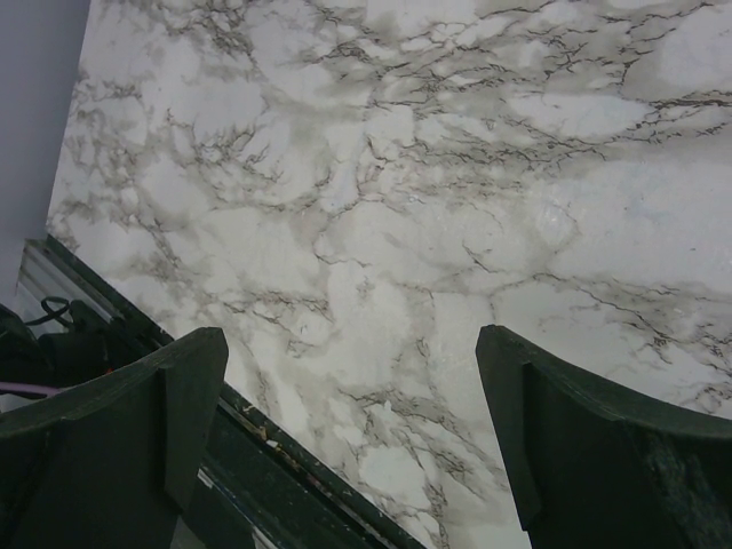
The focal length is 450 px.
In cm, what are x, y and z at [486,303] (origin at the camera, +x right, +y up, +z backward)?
(7.4, -1.7, -28.1)

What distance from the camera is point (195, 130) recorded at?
1.497 feet

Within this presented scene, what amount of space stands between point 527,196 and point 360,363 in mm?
164

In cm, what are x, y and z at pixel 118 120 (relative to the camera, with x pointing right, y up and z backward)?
(-30.6, 19.1, -54.3)

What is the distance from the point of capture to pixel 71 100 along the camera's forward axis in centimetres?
62.0

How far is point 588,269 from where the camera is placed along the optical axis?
24.9cm

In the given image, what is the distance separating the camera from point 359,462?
1.085 feet

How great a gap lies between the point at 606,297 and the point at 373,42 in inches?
9.60

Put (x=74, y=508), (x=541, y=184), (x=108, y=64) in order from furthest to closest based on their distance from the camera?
(x=108, y=64), (x=541, y=184), (x=74, y=508)

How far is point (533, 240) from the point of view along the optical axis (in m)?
0.266

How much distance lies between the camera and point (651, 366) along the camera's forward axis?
0.758ft

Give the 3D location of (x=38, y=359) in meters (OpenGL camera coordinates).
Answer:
(-0.337, -0.084, -0.452)

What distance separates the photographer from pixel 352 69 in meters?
0.346

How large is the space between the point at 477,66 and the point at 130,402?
11.13 inches

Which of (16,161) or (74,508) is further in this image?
(16,161)

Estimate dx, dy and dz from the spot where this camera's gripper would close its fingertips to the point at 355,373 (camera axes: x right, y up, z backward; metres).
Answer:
(-0.004, -0.052, -0.186)

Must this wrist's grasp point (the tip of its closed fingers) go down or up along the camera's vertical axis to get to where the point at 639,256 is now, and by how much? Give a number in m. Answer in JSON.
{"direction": "up", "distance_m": 0.030}

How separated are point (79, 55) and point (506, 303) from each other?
693 mm

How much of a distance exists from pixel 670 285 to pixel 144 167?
51.2 centimetres

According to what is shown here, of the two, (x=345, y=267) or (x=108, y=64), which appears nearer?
(x=345, y=267)

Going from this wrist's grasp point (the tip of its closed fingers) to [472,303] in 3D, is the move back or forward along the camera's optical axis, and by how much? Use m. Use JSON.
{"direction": "forward", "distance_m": 0.137}

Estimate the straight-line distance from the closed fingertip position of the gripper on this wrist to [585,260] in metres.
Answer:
0.165

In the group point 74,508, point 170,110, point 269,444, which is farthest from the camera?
point 170,110

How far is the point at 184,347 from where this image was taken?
12.0 centimetres

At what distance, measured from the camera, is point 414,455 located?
30.6cm

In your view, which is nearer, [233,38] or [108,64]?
[233,38]

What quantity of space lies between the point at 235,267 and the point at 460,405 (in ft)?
0.787
